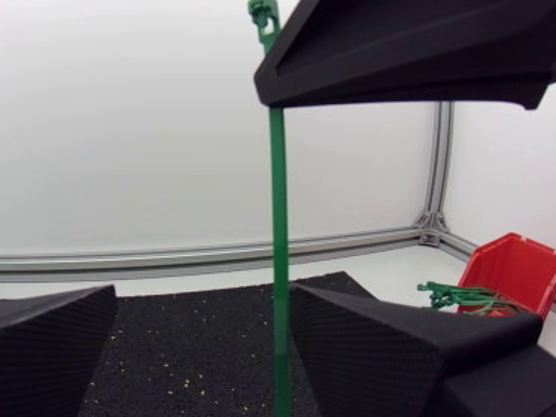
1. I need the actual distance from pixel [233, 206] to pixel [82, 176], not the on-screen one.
11.0 inches
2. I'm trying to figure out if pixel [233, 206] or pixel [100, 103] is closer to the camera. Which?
pixel [100, 103]
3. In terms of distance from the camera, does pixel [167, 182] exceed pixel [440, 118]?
nope
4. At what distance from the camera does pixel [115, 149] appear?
20.0 inches
